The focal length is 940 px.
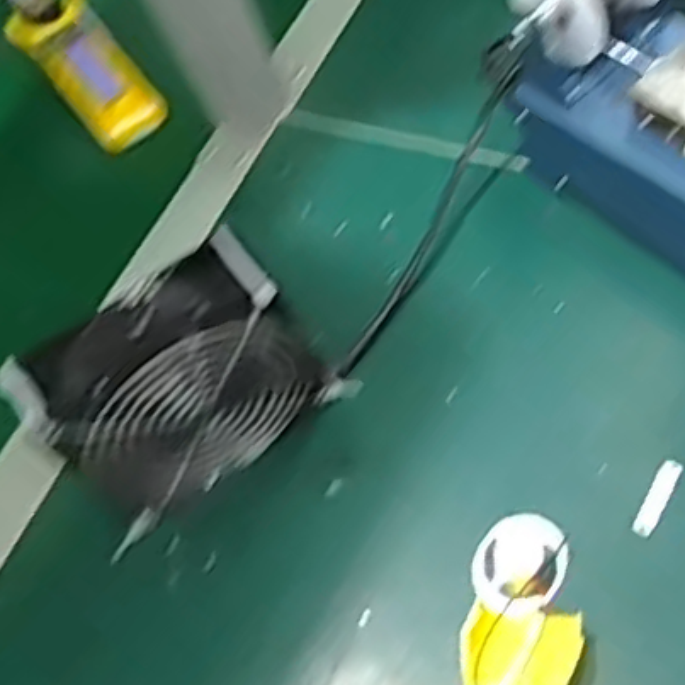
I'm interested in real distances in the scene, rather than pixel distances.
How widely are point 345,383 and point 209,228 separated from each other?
0.478 feet

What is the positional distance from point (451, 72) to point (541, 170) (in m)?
0.362

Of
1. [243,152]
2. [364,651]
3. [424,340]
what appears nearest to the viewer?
[364,651]

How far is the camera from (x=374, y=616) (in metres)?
0.479

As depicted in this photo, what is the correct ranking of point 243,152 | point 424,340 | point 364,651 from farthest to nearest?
1. point 243,152
2. point 424,340
3. point 364,651

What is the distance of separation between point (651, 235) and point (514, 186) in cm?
9.6

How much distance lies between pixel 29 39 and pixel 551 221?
0.435m

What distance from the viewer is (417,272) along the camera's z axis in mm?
564

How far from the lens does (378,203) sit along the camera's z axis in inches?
24.27

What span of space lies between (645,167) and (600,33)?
0.270 feet

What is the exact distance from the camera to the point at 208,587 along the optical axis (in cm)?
50.4

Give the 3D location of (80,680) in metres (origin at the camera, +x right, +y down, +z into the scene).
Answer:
(-0.117, 0.157, 0.495)

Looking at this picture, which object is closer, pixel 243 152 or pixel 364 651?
pixel 364 651

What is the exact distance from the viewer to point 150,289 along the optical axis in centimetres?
46.0

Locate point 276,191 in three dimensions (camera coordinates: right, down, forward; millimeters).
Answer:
(-41, -100, 637)

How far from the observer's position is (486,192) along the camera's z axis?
1.916 feet

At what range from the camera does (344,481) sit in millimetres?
516

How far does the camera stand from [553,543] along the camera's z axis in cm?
46.9

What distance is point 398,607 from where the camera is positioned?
48.0 cm

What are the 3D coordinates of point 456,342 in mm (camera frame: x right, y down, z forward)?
(67, 0, 545)

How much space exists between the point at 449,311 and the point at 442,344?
2.1 centimetres
